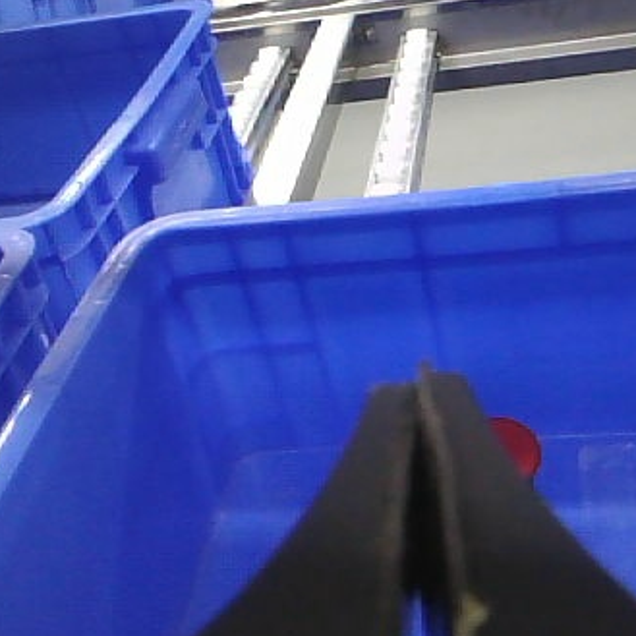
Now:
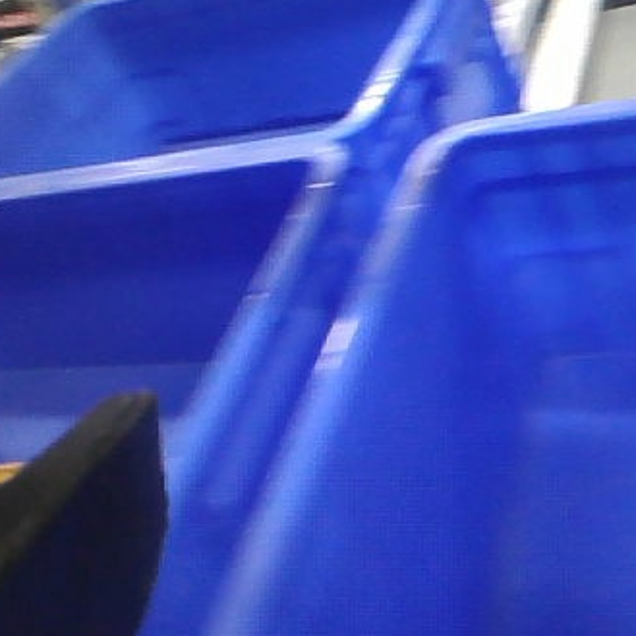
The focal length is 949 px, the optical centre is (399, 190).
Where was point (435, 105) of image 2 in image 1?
[151, 193]
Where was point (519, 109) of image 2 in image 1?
[240, 200]
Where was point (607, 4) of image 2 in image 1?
[341, 99]
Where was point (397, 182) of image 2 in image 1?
[98, 274]
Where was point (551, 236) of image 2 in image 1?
[251, 331]
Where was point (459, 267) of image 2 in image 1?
[149, 364]
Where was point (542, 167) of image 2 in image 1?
[241, 262]
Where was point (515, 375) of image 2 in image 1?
[209, 475]
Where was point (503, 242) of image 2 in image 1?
[202, 336]
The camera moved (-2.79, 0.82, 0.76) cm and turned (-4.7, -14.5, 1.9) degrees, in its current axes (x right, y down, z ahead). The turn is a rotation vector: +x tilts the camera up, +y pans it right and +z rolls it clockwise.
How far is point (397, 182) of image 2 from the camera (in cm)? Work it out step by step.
Match in image 1: (98, 274)
Lens distortion: small
With the camera's turn undone = (98, 274) rotated by (4.7, 14.5, -1.9) degrees = (350, 199)
Shift in x = 350 - 397 = -47 px
Pixels from centre = 350 - 399 = -49 px
Depth = (focal length · move right - pixels from centre · move ahead) / shift = (949 · (-2.79) - (-49) · 0.76) / (-47) = (-2647.71 - (-37.24)) / (-47) = -2610.47 / (-47) = 55.5 cm
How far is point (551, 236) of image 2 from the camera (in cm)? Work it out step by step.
Match in image 1: (251, 331)
Lens distortion: small
With the camera's turn undone = (251, 331) rotated by (4.7, 14.5, -1.9) degrees = (496, 252)
Shift in x = 496 - 551 = -55 px
Pixels from centre = 496 - 399 = 97 px
Depth = (focal length · move right - pixels from centre · move ahead) / shift = (949 · (-2.79) - 97 · 0.76) / (-55) = (-2647.71 - 73.72) / (-55) = -2721.43 / (-55) = 49.5 cm
